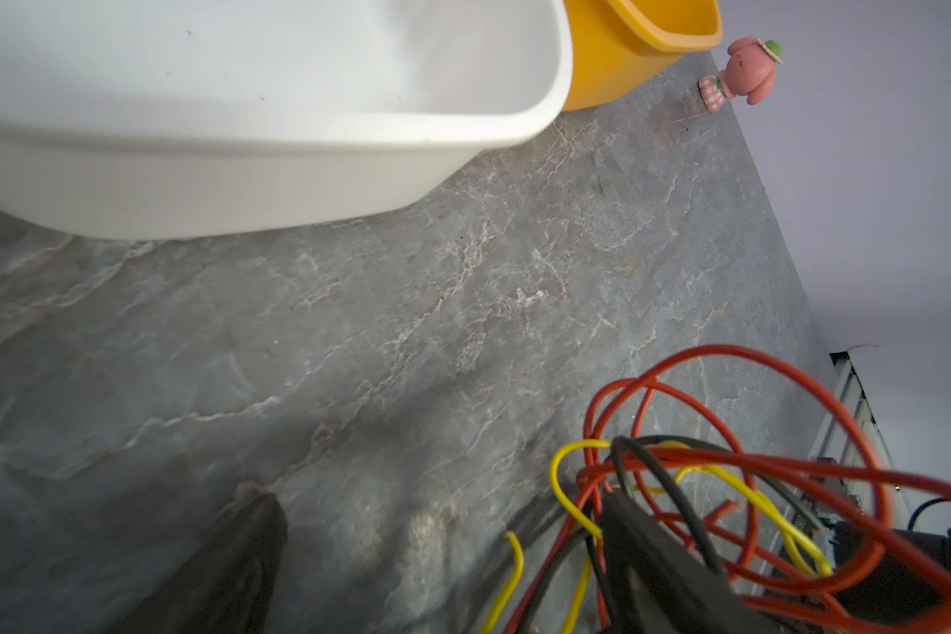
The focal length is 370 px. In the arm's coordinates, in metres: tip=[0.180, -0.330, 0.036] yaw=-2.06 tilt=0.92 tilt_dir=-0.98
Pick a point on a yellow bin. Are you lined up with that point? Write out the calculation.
Yellow bin: pixel (632, 34)
Going straight down, the gripper lands at: (384, 504)
Offset right in the picture ~ 0.075 m
Offset up in the picture ~ 0.166 m
Picture right, in the arm's axes = (cos(yaw), sin(yaw)) = (cos(-2.06), sin(-2.06)) = (-0.470, -0.883)
Picture up, in the arm's axes = (-sin(yaw), cos(yaw)) = (0.883, -0.470)
Move = offset right * picture right + offset up * picture up = 0.075 * (-0.470, -0.883) + 0.166 * (0.883, -0.470) = (0.111, -0.144) m
Goal = tip + move = (0.180, -0.330) + (0.111, -0.144) = (0.291, -0.474) m
Distance to move = sqrt(0.111**2 + (-0.144)**2) = 0.182 m
Lined up (within 0.02 m)? 0.182 >= 0.02, so no
